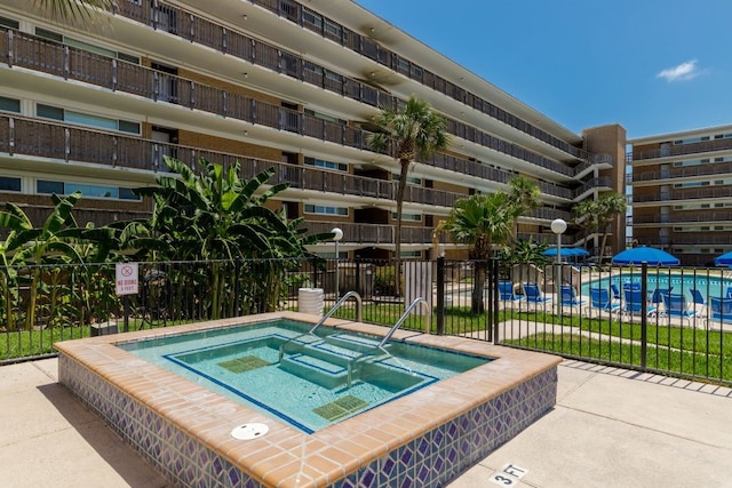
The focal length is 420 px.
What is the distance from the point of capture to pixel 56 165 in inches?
559

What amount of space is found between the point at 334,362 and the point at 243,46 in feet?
55.6

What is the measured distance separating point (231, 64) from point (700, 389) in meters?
19.6

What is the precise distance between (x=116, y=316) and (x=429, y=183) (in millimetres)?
24896

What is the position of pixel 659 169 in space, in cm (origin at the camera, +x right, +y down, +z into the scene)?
(3500, -887, 4984)

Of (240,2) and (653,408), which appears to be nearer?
(653,408)

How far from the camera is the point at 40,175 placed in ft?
48.6

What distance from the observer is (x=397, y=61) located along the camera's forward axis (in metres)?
27.0

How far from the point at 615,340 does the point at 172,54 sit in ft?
62.3

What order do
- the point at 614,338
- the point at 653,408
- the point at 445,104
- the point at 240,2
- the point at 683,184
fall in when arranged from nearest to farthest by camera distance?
1. the point at 653,408
2. the point at 614,338
3. the point at 240,2
4. the point at 445,104
5. the point at 683,184

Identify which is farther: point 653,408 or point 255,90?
point 255,90

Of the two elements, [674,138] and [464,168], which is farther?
[674,138]

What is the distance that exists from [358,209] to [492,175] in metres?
15.2

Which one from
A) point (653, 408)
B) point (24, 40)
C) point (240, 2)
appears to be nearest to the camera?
point (653, 408)

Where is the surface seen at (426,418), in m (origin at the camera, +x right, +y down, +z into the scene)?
(0.50, 1.45, 3.46)

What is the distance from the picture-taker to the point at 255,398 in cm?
523

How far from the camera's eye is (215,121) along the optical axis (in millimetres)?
18469

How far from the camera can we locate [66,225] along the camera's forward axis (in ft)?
42.8

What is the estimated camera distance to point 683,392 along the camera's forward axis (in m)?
6.03

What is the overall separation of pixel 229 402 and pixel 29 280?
1044 centimetres

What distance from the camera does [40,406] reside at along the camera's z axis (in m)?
5.17

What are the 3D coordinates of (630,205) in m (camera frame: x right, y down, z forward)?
(32.14, -4.72, 50.72)

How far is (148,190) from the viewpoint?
12.5 metres
